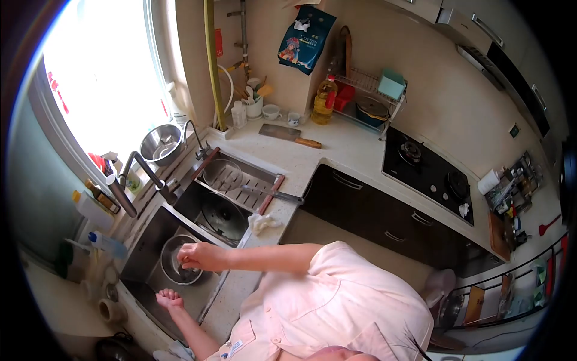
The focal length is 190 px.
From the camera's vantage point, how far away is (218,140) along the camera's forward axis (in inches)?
32.75

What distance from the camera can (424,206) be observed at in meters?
0.785

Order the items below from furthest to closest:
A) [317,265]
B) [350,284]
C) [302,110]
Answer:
[302,110], [317,265], [350,284]

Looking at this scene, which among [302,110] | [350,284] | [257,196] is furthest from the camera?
[302,110]

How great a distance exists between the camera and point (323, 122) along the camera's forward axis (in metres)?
0.997

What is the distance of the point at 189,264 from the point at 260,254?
6.45 inches

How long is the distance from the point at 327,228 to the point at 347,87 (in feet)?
3.353

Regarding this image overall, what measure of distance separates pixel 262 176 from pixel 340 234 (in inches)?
33.11

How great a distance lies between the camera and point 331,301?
0.723 ft

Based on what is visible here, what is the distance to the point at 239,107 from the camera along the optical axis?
820mm

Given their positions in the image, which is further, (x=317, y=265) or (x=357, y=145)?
(x=357, y=145)

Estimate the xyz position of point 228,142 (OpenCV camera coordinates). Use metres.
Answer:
(-0.306, -0.199, 0.838)

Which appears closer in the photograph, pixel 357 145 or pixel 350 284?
pixel 350 284

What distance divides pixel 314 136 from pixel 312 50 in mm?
446

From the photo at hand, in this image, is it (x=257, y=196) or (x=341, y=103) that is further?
(x=341, y=103)

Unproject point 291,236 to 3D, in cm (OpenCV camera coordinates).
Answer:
(-0.7, 40.5, 138.8)

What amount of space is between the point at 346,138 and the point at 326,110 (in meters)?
0.183

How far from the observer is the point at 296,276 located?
1.135 feet

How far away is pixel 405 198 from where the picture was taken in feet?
2.634

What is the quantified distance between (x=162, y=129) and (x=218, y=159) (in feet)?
1.032

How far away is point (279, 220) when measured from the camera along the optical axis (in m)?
0.662

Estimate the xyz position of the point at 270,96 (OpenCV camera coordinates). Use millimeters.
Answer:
(-124, -504, 977)

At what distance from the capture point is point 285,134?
95.1 centimetres
